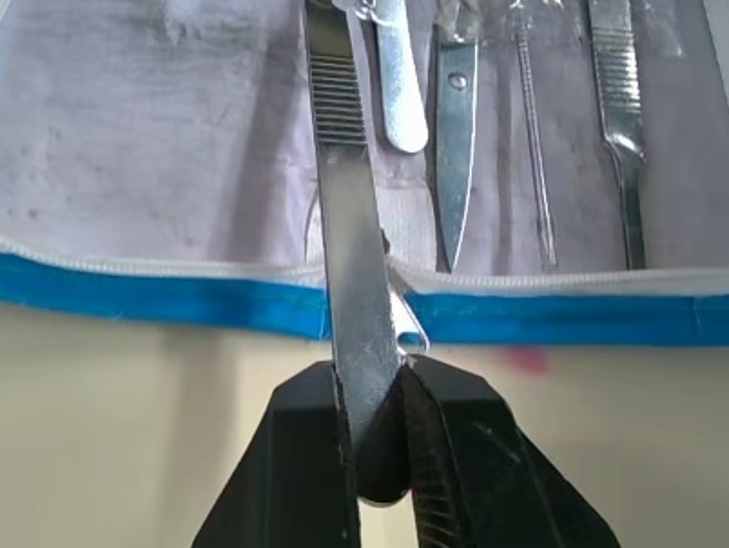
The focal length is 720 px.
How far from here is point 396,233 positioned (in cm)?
15.0

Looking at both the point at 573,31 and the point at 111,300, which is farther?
the point at 573,31

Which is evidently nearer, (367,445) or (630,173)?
(367,445)

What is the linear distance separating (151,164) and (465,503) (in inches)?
4.02

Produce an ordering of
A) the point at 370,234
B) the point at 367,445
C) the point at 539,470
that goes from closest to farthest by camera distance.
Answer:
the point at 539,470 < the point at 367,445 < the point at 370,234

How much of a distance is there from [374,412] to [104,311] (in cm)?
6.0

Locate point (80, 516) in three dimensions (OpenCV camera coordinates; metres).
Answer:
(-0.051, 0.044, 0.122)

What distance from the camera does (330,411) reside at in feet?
0.259

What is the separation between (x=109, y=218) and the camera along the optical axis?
136 mm

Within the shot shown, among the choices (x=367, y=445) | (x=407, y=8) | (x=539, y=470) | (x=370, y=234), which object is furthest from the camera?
(x=407, y=8)

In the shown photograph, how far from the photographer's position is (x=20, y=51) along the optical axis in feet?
0.478

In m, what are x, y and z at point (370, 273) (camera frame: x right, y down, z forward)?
(0.001, 0.000, 0.111)

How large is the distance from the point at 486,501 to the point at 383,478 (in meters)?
0.026

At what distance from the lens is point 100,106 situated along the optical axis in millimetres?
145

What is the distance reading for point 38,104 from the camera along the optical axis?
0.142 meters

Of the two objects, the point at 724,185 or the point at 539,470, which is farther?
the point at 724,185

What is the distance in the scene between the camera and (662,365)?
0.156 metres

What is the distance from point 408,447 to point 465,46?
111 millimetres

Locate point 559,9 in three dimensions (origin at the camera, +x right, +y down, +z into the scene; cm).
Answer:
(4.8, -6.5, 18.2)

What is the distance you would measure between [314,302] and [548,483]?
0.074 meters

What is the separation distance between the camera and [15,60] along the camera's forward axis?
14.4cm

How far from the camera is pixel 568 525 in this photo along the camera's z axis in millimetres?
67

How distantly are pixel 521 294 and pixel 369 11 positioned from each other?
0.246 feet
